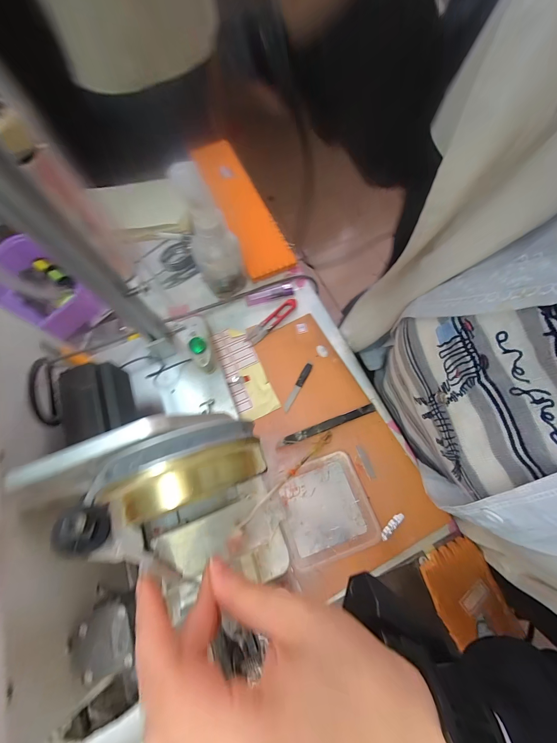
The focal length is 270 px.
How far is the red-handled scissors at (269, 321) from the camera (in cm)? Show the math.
Opposite edges: (247, 340), (296, 302)
True size parallel to the image plane ≈ 9.5 cm
Size in the image = √((296 - 247)² + (340 - 302)²) = 62 px
Distance from the camera = focal length · true size / size in the image = 270 · 9.5 / 62 = 41.4 cm
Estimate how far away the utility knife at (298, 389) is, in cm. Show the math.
Opposite edges: (310, 363), (284, 411)
True size parallel to the image plane ≈ 7.7 cm
Size in the image = √((310 - 284)² + (411 - 363)²) = 55 px
Distance from the camera = focal length · true size / size in the image = 270 · 7.7 / 55 = 37.8 cm
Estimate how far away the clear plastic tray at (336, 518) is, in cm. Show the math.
Opposite edges: (309, 463), (343, 556)
True size parallel to the image plane ≈ 11.8 cm
Size in the image = √((343 - 309)² + (556 - 463)²) = 99 px
Distance from the camera = focal length · true size / size in the image = 270 · 11.8 / 99 = 32.2 cm
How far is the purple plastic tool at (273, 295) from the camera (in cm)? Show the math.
Opposite edges: (246, 299), (295, 287)
True size parallel to the image plane ≈ 7.9 cm
Size in the image = √((295 - 246)² + (299 - 287)²) = 50 px
Distance from the camera = focal length · true size / size in the image = 270 · 7.9 / 50 = 42.7 cm
